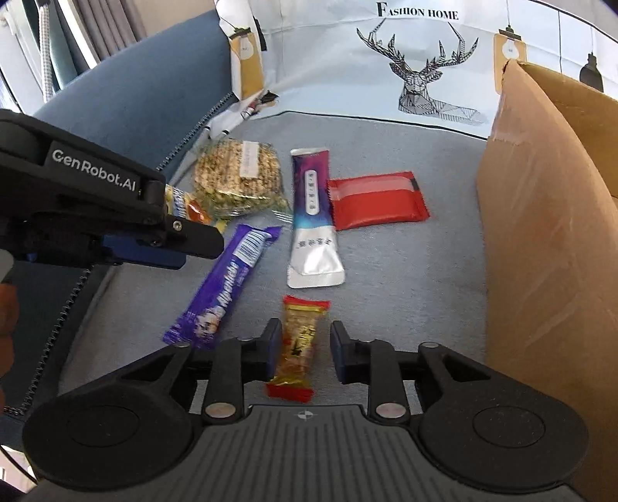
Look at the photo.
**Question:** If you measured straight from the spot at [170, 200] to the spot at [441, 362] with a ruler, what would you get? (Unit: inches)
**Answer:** 9.7 in

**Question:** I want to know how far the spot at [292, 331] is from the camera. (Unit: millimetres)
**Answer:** 144 mm

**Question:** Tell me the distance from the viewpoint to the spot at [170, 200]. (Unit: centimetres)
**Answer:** 23.9 cm

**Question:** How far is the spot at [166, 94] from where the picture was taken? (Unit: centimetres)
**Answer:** 25.9 cm

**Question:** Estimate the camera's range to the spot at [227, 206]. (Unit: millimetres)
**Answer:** 233 mm

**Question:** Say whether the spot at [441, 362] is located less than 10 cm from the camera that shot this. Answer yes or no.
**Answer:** yes

